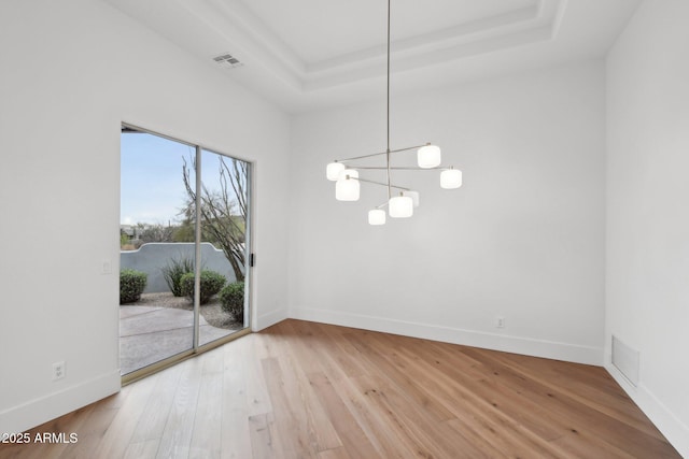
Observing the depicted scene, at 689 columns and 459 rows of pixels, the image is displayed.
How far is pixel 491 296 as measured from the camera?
3631 mm

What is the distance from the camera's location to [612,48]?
3031 millimetres

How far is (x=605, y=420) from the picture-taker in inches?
88.7

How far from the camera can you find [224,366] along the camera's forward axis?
3129 mm

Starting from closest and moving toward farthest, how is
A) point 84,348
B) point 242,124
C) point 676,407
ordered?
point 676,407
point 84,348
point 242,124

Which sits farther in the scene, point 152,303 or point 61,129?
point 152,303

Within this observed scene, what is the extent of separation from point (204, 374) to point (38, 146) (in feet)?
7.28

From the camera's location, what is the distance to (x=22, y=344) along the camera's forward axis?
6.81 feet

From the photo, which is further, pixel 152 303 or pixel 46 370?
pixel 152 303

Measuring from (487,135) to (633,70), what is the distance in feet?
4.31

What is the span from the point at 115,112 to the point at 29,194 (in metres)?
0.90

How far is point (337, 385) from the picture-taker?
9.07ft

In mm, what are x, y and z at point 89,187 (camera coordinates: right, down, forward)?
(-1978, -326, 2438)

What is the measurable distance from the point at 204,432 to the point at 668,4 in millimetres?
4255

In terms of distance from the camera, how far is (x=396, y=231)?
4137mm

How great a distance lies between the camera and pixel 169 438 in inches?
79.7

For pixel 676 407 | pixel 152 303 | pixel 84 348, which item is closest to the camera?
pixel 676 407

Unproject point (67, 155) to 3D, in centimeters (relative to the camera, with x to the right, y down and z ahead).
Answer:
(-204, -55, 230)

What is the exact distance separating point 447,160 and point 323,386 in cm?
287

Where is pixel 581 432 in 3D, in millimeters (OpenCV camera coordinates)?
(1605, 1375, 2121)

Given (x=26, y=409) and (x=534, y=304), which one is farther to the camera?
(x=534, y=304)

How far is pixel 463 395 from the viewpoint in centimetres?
261

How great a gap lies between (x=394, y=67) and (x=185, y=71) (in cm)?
224
